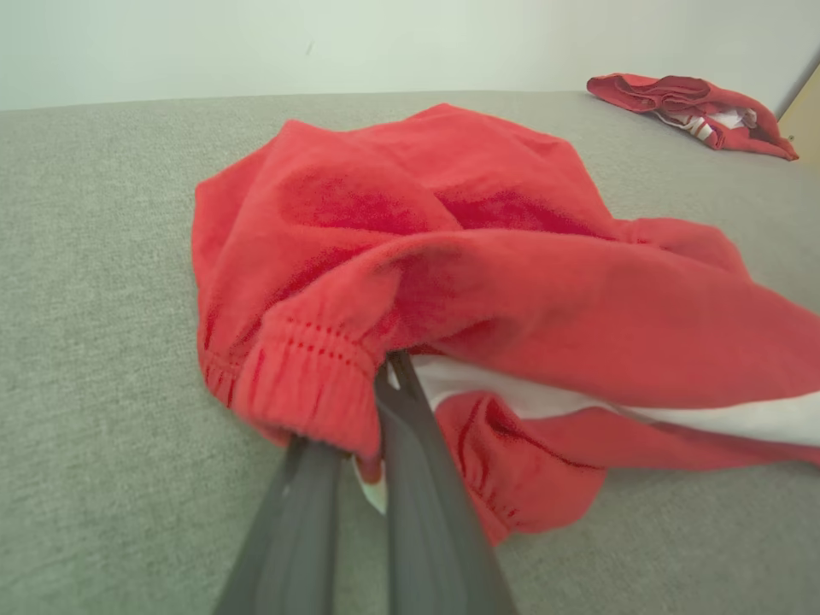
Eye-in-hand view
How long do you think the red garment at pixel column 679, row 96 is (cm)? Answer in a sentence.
Taking its longest dimension, the red garment at pixel column 679, row 96 measures about 22.6 cm.

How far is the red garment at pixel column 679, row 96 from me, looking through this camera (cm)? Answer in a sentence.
The photo places the red garment at pixel column 679, row 96 at a depth of 41.2 cm.

